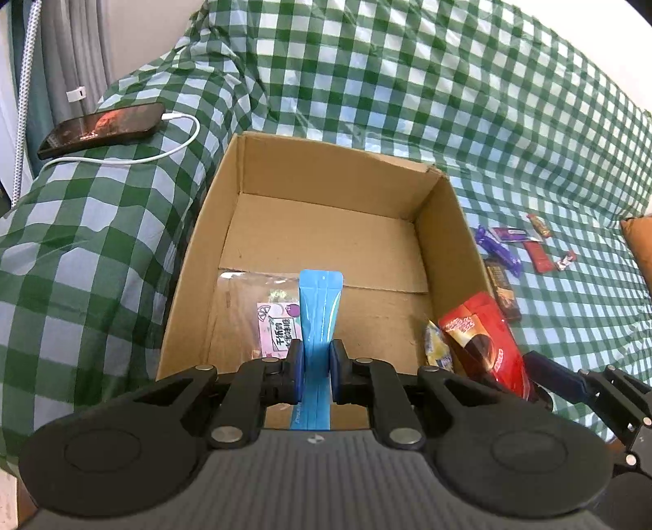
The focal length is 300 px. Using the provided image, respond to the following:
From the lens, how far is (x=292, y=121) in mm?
551

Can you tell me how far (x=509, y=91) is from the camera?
0.475 meters

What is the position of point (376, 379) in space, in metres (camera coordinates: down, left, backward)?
(0.033, -0.018, -0.087)

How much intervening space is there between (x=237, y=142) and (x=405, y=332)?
302mm

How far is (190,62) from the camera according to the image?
0.371 metres

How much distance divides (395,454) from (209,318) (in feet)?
0.893

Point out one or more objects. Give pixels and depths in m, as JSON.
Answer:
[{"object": "open cardboard box", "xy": [334, 171], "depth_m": 0.378}, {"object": "slim blue pouch", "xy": [320, 310], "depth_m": 0.153}, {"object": "phone", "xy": [101, 128], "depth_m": 0.242}, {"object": "pink label", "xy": [277, 322], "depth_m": 0.297}, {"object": "red snack bag", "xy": [484, 342], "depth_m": 0.155}]

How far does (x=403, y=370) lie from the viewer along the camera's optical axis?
310 millimetres

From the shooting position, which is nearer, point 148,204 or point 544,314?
point 148,204

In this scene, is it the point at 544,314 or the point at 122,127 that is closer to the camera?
the point at 122,127

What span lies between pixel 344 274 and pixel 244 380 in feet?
0.950

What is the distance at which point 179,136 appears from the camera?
0.995 ft

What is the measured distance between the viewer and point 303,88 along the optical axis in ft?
1.668

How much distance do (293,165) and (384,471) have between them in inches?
14.63

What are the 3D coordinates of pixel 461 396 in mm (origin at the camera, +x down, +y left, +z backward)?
(38, -43, -79)

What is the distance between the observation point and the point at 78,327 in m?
0.164

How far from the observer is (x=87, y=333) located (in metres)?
0.168
